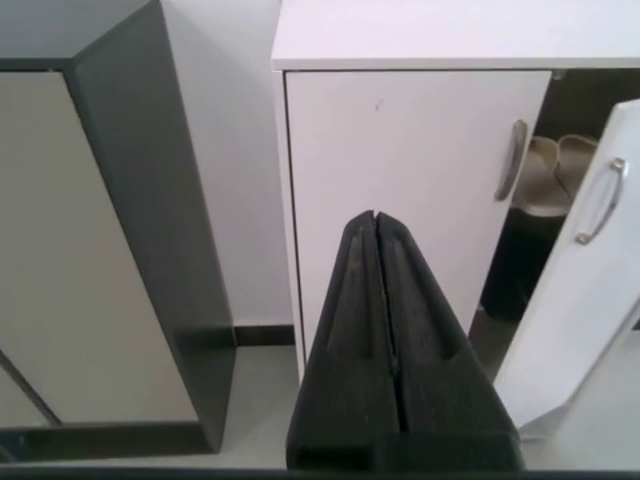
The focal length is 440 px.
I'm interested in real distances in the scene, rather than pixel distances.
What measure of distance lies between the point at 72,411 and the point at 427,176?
2.105 ft

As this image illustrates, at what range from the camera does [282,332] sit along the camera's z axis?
95.4 cm

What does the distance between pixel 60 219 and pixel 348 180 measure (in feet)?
0.922

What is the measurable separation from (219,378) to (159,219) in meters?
0.397

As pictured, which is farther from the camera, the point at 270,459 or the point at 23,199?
the point at 270,459

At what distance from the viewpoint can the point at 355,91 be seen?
35.3 centimetres

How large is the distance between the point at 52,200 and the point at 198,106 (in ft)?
0.871

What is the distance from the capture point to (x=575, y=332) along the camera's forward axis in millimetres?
545

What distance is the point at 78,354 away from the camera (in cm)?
58.9

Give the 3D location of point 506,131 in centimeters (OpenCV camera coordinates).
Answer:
(16.3, -9.5, 38.1)

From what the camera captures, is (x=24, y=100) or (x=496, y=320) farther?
(x=496, y=320)

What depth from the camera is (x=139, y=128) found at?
1.560 feet

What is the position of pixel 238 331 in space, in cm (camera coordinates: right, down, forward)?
(-17.3, 19.5, 95.0)

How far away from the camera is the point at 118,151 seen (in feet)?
1.388

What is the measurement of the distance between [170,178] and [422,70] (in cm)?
35.0

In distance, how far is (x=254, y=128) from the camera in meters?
0.649

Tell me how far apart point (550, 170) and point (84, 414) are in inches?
29.78

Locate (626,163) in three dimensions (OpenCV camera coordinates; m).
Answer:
(0.257, -0.064, 0.360)

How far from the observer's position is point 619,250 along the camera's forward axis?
45.0cm

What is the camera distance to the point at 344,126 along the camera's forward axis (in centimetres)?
37.2

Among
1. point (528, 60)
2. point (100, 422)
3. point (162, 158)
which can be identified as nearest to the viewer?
point (528, 60)

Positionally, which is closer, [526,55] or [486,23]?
[526,55]

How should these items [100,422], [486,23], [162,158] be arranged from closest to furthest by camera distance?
[486,23] → [162,158] → [100,422]
